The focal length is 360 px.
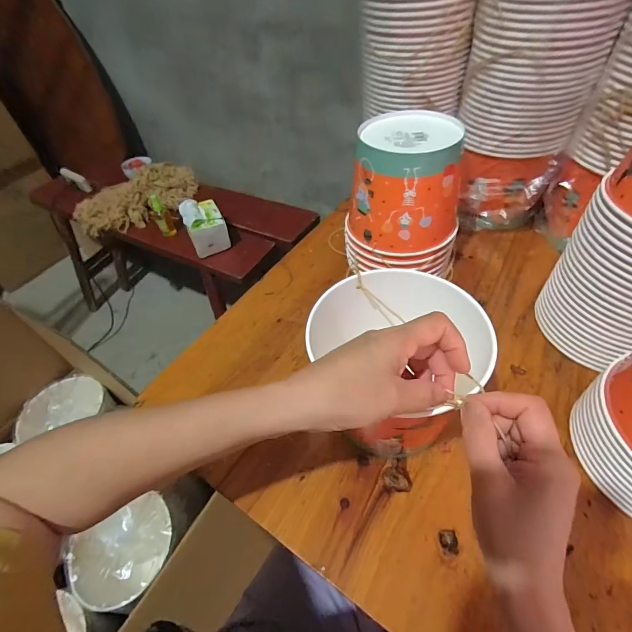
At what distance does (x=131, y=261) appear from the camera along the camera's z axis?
156.5 cm

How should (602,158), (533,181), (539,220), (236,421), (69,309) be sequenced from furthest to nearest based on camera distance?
(69,309), (539,220), (533,181), (602,158), (236,421)

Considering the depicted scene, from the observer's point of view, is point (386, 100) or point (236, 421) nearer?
point (236, 421)

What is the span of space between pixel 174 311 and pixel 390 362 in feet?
5.66

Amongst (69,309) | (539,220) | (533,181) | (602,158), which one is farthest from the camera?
(69,309)

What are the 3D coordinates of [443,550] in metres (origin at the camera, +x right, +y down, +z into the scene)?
(0.115, 0.212, 0.324)

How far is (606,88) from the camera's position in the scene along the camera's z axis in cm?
43.6

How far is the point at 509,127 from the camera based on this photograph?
1.618 ft

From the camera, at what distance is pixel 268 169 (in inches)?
52.43

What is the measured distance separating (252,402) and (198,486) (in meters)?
0.53

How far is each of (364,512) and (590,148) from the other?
529mm

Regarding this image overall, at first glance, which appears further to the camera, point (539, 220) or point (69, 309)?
point (69, 309)

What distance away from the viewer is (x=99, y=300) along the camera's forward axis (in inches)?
57.28

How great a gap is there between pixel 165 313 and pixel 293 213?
96.6 centimetres

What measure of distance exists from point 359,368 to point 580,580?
28.2 centimetres

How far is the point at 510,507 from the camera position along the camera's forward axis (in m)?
0.22

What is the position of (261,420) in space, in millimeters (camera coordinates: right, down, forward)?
(-35, 66, 225)

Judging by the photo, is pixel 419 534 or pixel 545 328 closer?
pixel 419 534

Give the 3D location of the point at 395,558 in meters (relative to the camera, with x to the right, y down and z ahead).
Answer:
(0.072, 0.221, 0.325)

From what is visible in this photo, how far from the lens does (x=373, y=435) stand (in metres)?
0.39

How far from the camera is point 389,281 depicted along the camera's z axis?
370 mm

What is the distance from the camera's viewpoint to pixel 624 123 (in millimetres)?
421

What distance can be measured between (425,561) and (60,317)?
1.52 metres
